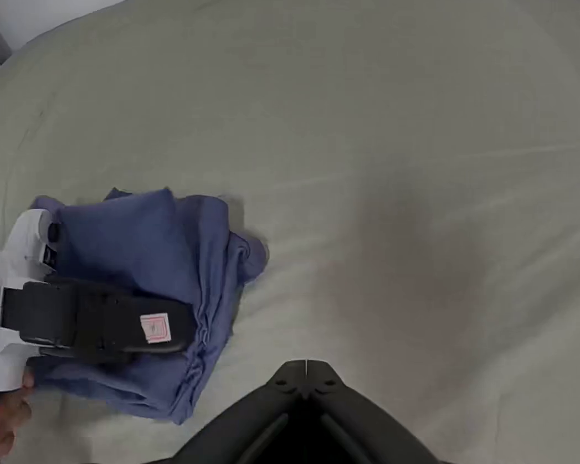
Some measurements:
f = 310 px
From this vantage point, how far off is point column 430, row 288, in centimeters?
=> 19.9 cm
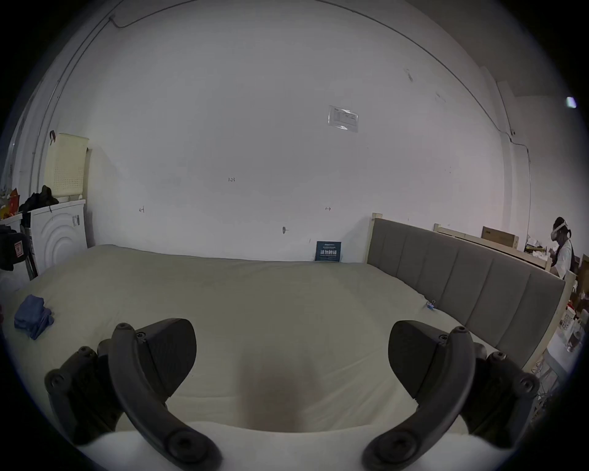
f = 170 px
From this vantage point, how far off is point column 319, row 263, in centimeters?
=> 105.2 cm
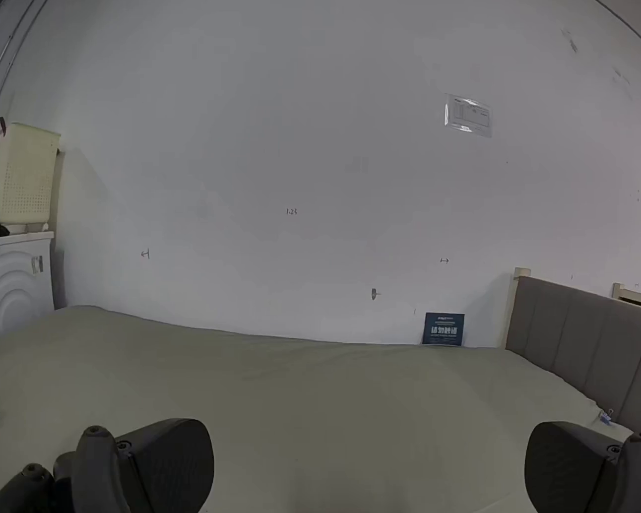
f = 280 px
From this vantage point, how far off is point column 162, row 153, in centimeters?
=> 104.9 cm
